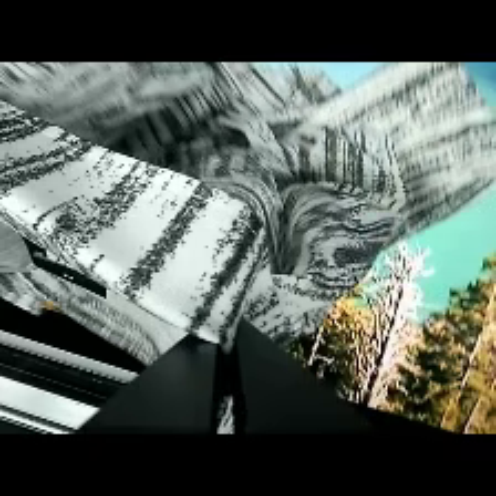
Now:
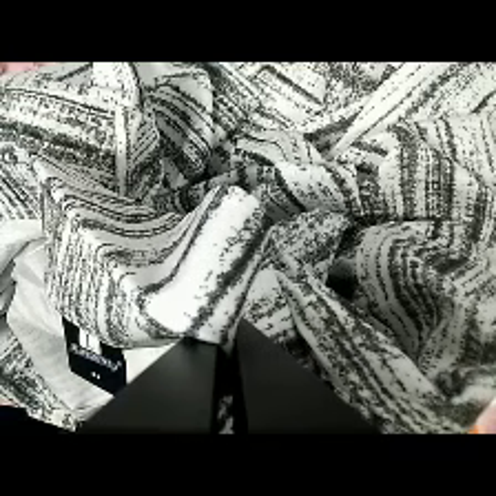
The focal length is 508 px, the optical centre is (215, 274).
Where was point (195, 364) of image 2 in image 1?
on the gripper
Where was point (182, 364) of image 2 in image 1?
on the gripper
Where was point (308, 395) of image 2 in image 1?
on the gripper
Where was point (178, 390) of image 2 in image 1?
on the gripper
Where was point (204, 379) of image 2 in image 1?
on the gripper
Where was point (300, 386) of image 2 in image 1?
on the gripper
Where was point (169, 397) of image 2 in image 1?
on the gripper
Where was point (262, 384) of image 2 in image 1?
on the gripper
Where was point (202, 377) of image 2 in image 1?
on the gripper
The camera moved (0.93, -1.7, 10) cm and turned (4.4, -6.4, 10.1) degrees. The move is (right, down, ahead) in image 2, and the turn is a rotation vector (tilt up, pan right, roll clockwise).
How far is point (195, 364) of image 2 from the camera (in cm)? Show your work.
Same point in image 1: it moves with the camera, so can't triangulate
Depth ≈ 12.1 cm
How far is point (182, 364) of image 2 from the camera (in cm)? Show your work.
Same point in image 1: it moves with the camera, so can't triangulate
Depth ≈ 12.0 cm
